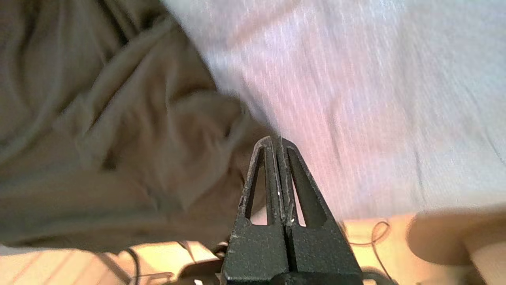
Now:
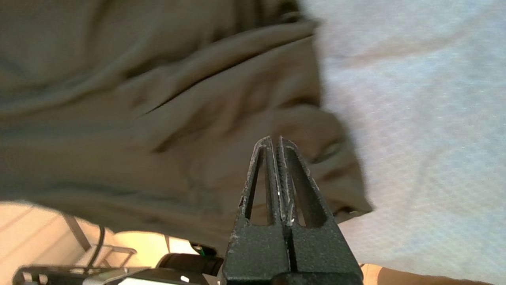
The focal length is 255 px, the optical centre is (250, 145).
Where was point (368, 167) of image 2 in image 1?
[284, 130]
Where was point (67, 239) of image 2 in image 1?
[109, 277]
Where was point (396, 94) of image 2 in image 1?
[276, 58]
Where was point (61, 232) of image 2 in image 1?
[101, 272]
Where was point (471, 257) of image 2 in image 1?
[415, 186]
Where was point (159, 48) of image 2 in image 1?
[74, 80]
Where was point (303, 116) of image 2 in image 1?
[196, 102]
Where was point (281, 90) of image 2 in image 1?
[169, 85]
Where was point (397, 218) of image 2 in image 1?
[334, 169]
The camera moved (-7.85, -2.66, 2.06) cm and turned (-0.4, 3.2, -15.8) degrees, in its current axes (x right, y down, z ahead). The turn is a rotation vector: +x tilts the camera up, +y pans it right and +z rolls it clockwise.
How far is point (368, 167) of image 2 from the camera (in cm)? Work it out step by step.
Match in image 1: (284, 130)
Lens distortion: small
Corrected for the turn = (284, 130) rotated by (0.4, -3.2, 15.8) degrees = (273, 136)
Disparity in x = 273 - 368 = -95 px
Pixels from centre = 273 - 250 = 23 px
Depth = (focal length · move right - pixels from centre · move ahead) / disparity = (255 · (-7.85) - 23 · 2.06) / (-95) = (-2001.75 - 47.38) / (-95) = -2049.13 / (-95) = 21.6 cm
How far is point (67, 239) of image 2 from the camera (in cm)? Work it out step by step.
Match in image 1: (109, 277)
Lens distortion: small
Corrected for the turn = (109, 277) rotated by (0.4, -3.2, 15.8) degrees = (58, 233)
Disparity in x = 58 - 67 = -9 px, too small to triangulate
Depth ≈ 145.0 cm
